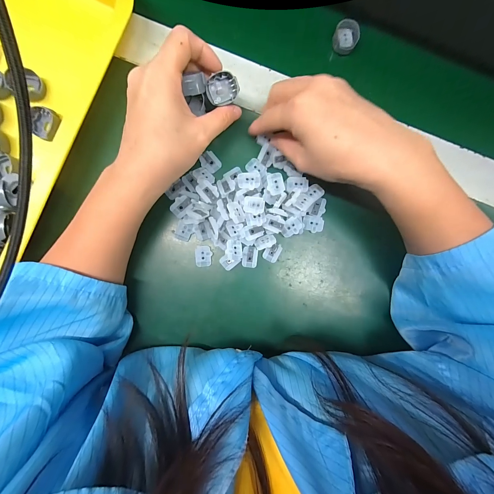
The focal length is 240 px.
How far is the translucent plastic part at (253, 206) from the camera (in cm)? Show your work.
Endpoints: (242, 205), (264, 205)
Real size ≈ 2.1 cm
Size in the image = 264 − 242 = 22 px
Depth = focal length × real size ÷ size in the image = 240 × 2.1 ÷ 22 = 22.9 cm
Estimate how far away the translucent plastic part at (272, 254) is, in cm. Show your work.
Endpoints: (279, 244), (269, 262)
Real size ≈ 2.1 cm
Size in the image = √((279 − 269)² + (262 − 244)²) = 21 px
Depth = focal length × real size ÷ size in the image = 240 × 2.1 ÷ 21 = 24.0 cm
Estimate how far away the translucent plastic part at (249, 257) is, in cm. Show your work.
Endpoints: (249, 245), (249, 268)
Real size ≈ 2.3 cm
Size in the image = 268 − 245 = 23 px
Depth = focal length × real size ÷ size in the image = 240 × 2.3 ÷ 23 = 24.0 cm
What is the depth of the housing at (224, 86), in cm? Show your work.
Endpoints: (222, 70), (222, 106)
Real size ≈ 3.2 cm
Size in the image = 106 − 70 = 36 px
Depth = focal length × real size ÷ size in the image = 240 × 3.2 ÷ 36 = 21.3 cm
